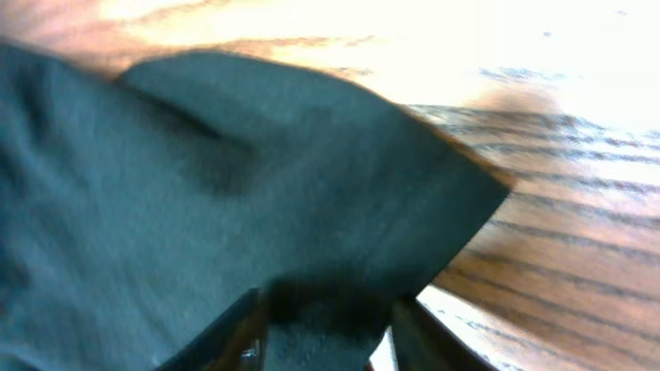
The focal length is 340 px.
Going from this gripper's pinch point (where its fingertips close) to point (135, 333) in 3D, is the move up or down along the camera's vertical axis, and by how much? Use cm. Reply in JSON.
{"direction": "down", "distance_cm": 3.7}

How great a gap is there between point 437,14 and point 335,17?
0.034 metres

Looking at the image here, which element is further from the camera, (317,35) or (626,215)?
(317,35)

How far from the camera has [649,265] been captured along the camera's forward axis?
83mm

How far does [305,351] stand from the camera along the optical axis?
0.348 feet

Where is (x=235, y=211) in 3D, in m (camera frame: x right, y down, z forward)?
(-0.034, 0.010, 0.123)

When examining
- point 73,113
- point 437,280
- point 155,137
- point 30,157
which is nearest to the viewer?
point 437,280

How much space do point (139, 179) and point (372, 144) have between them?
0.105 metres

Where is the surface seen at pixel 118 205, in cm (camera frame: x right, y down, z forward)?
(-9.9, 1.0, 15.7)

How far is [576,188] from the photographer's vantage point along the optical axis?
8.8 centimetres

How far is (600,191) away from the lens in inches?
3.38

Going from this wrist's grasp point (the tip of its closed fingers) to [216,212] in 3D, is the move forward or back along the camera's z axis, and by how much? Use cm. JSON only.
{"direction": "forward", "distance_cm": 3.2}

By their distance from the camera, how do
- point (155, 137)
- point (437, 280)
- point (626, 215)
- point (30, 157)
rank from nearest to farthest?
point (626, 215)
point (437, 280)
point (155, 137)
point (30, 157)

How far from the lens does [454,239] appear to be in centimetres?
10.0

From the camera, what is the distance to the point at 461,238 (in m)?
0.100

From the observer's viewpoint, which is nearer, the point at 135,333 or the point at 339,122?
the point at 339,122

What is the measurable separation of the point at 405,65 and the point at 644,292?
88 millimetres

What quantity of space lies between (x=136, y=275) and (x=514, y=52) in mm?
174

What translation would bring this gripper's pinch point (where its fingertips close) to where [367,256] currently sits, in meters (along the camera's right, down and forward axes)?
(0.013, -0.012, 0.010)

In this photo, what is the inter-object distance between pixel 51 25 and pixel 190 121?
13.2 cm

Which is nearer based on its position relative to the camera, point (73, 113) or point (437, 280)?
point (437, 280)

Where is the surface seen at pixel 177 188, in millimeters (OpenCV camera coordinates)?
(-60, 2, 135)

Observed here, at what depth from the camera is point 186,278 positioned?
5.44 inches

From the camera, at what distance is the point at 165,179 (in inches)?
5.42

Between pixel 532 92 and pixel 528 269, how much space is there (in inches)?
1.96

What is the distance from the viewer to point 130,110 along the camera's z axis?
148 mm

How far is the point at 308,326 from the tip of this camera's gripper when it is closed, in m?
0.017
